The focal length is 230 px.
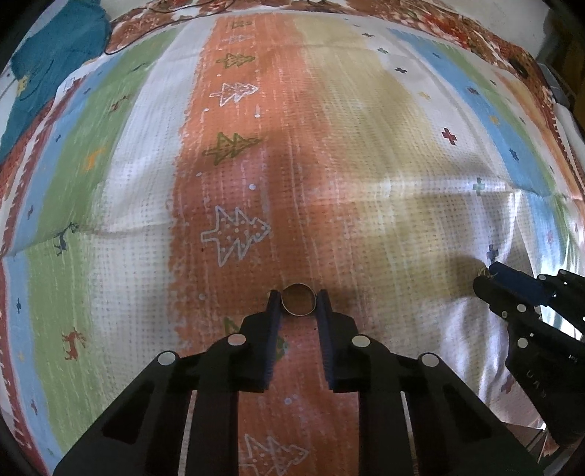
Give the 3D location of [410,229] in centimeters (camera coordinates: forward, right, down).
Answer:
(13.2, 7.5, -0.5)

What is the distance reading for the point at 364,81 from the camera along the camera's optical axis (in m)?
0.18

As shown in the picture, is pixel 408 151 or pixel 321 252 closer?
pixel 321 252

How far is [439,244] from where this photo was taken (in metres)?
0.13

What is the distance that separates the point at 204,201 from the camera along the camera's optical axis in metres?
0.13

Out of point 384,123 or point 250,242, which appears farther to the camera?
point 384,123

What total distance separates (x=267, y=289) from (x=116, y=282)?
0.321ft

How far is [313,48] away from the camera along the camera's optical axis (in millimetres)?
202

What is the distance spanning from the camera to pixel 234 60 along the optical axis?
0.19m

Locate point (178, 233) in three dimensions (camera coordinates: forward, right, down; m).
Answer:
(0.126, -0.069, -0.003)

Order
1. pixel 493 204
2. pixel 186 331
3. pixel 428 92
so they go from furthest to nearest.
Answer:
1. pixel 428 92
2. pixel 493 204
3. pixel 186 331

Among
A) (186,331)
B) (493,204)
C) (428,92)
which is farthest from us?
(428,92)

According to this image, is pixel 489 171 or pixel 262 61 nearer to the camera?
pixel 489 171

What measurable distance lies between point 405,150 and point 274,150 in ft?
0.32

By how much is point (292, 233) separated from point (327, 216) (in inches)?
0.92

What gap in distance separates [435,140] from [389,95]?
0.06 m

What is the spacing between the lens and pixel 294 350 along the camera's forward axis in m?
0.11

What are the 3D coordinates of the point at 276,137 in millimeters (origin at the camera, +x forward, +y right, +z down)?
(151, -12, -71)

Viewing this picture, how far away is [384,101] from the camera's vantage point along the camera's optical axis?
170 millimetres

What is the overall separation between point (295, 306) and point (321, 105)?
155 mm

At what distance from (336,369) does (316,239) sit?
79mm

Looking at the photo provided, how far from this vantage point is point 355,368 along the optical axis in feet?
0.20

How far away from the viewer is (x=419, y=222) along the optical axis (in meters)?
0.13
